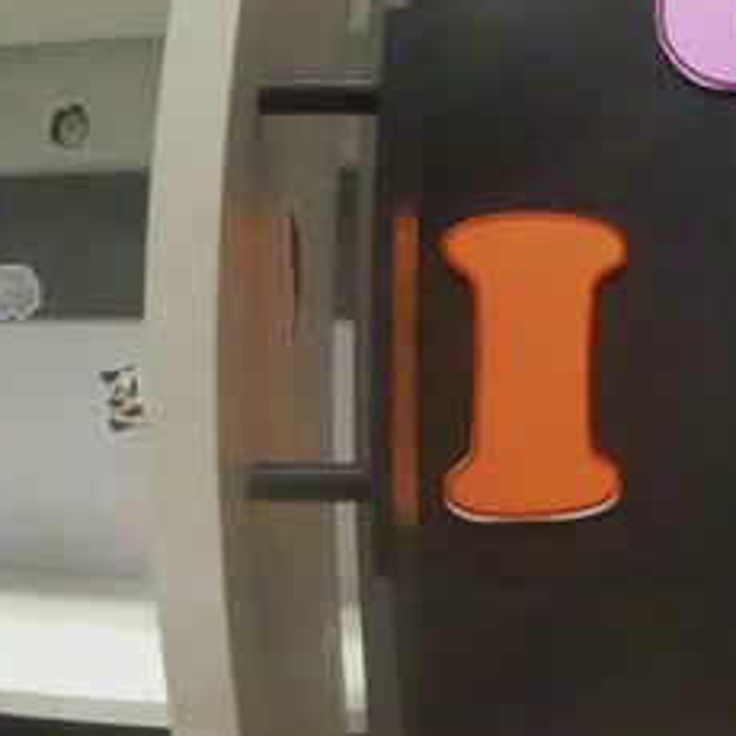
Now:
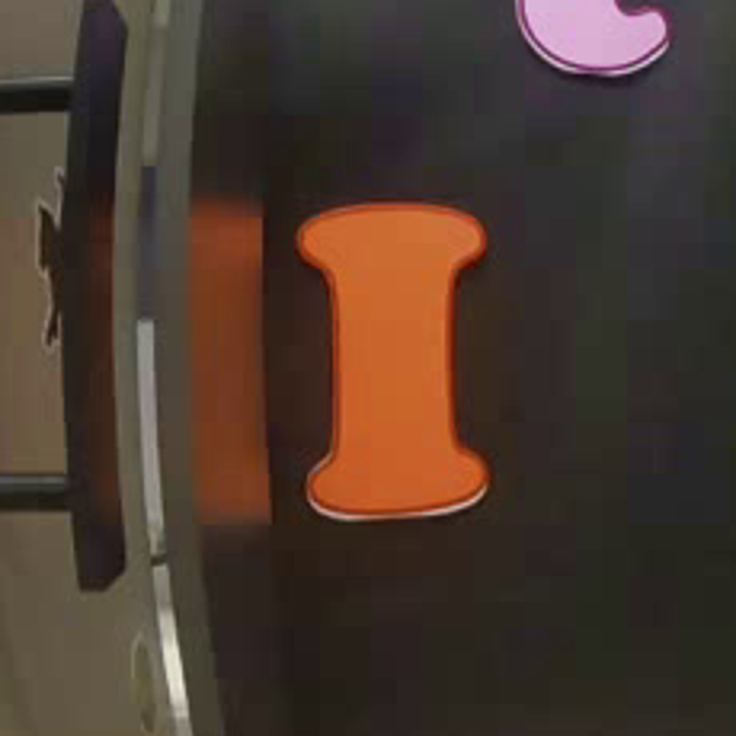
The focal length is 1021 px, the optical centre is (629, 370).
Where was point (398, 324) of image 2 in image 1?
[538, 332]
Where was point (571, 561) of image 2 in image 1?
[701, 567]
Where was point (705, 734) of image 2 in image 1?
out of view
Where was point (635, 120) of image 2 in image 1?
out of view
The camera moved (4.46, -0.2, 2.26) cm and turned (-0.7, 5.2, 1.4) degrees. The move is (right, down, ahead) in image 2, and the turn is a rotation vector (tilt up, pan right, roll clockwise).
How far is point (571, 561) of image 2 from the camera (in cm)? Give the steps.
Same point in image 1: (701, 567)
Lens distortion: too large to triangulate
Depth by eye ≈ 100.1 cm
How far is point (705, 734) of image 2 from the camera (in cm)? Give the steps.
Same point in image 1: out of view, so can't triangulate
Depth by eye ≈ 103.7 cm
